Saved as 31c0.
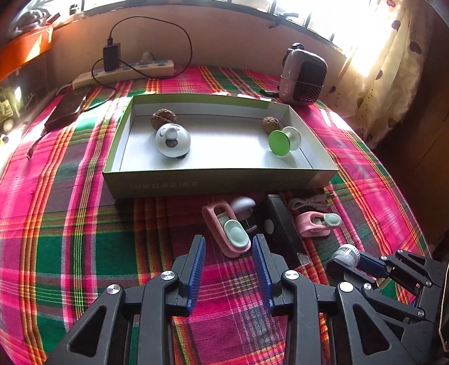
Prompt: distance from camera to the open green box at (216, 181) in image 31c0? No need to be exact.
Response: Depth: 16 cm.

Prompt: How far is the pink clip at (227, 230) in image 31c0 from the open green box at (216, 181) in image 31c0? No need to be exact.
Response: Close to 5 cm.

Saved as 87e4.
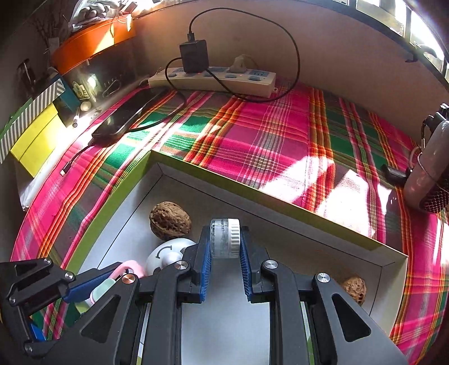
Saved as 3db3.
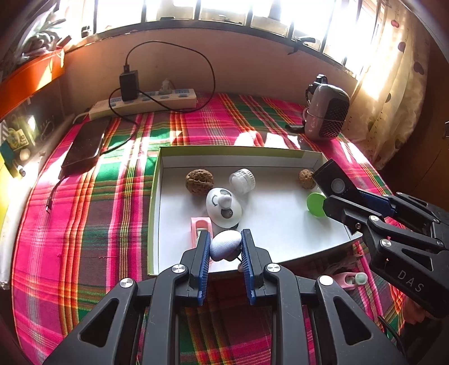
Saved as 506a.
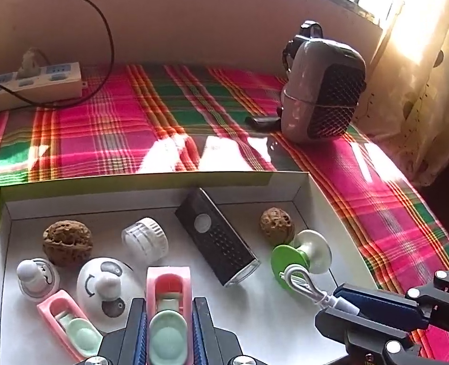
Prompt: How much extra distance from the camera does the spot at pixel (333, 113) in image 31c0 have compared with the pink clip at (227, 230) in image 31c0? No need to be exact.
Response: by 30 cm

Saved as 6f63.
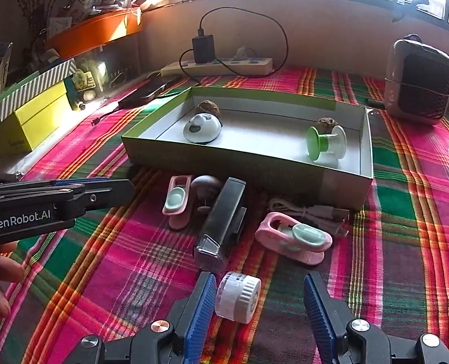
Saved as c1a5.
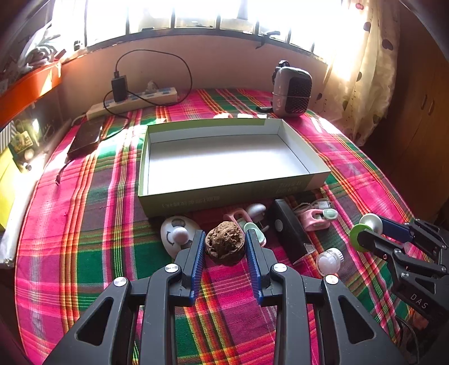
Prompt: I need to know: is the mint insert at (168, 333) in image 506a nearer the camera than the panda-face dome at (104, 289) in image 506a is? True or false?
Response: true

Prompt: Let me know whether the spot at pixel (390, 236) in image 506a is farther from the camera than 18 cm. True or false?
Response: true

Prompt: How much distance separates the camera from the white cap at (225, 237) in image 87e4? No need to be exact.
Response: Estimated at 10 cm.

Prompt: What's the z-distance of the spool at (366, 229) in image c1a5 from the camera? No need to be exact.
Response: That's 12 cm.

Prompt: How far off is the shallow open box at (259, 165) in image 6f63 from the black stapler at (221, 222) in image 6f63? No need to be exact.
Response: Estimated: 6 cm.

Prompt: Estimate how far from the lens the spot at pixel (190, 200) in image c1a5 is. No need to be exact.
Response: I'd say 17 cm.

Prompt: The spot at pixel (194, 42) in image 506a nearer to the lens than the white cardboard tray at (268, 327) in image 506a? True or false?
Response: false

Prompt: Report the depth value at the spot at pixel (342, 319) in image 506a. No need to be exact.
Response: Estimated at 13 cm.

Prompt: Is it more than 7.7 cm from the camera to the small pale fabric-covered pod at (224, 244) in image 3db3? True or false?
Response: true

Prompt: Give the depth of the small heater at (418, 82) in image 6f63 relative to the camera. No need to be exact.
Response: The depth is 25 cm.

